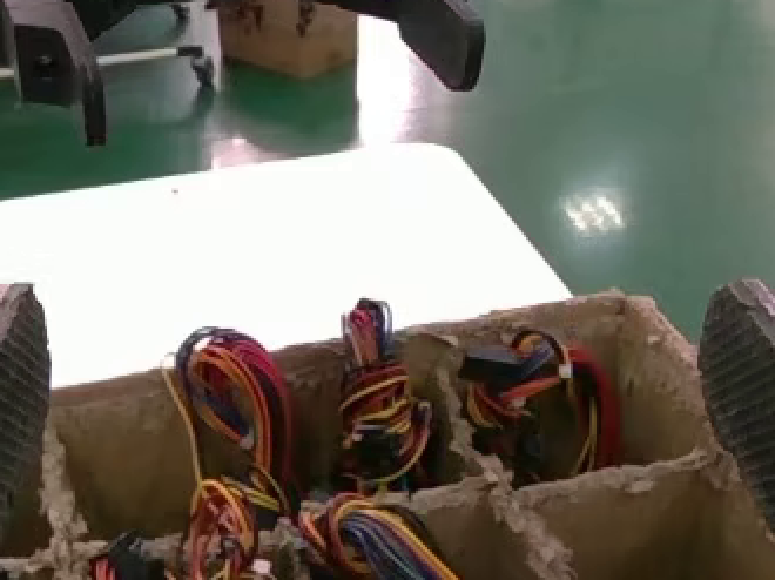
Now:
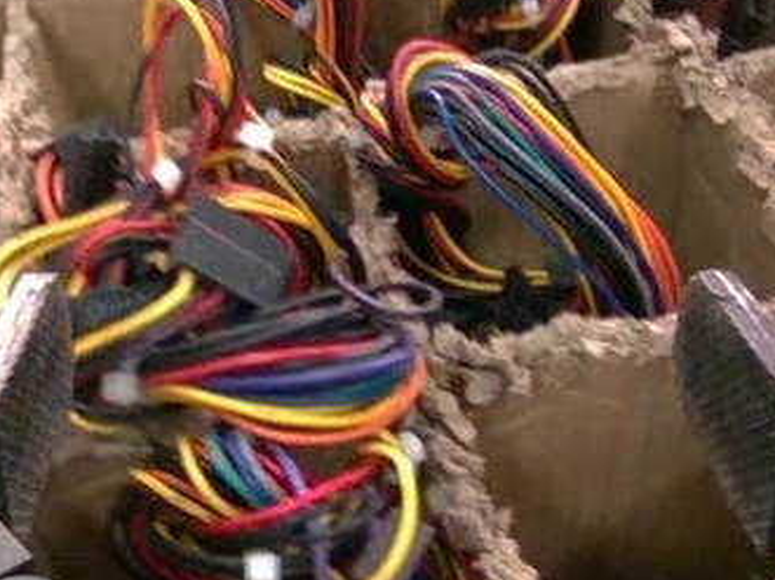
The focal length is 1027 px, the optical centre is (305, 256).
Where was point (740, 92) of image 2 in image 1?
[527, 512]
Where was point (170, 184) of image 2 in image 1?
out of view
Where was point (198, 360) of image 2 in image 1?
out of view
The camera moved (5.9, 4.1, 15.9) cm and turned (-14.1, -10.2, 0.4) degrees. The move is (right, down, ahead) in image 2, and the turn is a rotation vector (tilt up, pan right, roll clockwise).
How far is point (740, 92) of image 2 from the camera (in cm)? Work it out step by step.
Same point in image 1: (527, 512)
Lens distortion: small
Without the rotation = (527, 512) rotated by (14.1, 10.2, -0.4) degrees = (720, 258)
Shift in y = 258 - 92 = 166 px
Pixels from centre = 258 - 256 = 2 px
Depth = (focal length × move down - pixels from centre × move ahead) / shift = (1027 × 4.1 - 2 × 15.9) / 166 = (4210.7 - 31.8) / 166 = 4178.9 / 166 = 25.2 cm
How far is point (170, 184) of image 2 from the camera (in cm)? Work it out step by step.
Same point in image 1: out of view, so can't triangulate
Estimated depth ≈ 19.9 cm
